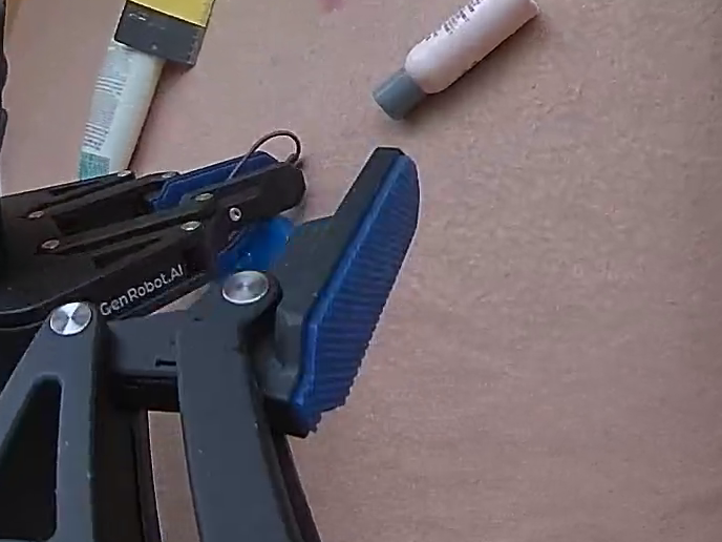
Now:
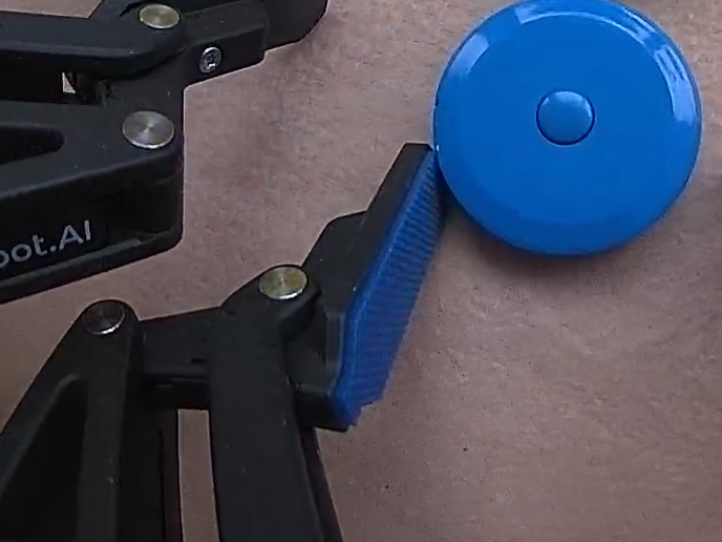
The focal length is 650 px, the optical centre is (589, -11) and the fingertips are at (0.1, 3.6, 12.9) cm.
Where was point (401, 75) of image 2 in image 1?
[339, 190]
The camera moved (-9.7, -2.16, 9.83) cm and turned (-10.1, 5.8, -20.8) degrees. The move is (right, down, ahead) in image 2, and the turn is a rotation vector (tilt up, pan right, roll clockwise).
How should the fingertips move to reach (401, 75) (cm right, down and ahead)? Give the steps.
Match in image 1: (339, 190)
Lens distortion: too large to triangulate
Depth ≈ 13.0 cm
Right of the camera ≈ -3.9 cm
Down from the camera ≈ 1.8 cm
Offset = (right, down, depth) - fingertips = (-3.9, 1.8, 13.0) - (0.1, 3.6, 12.9) = (-4.0, -1.8, 0.1) cm
Would closing now pinch that exact spot? maybe
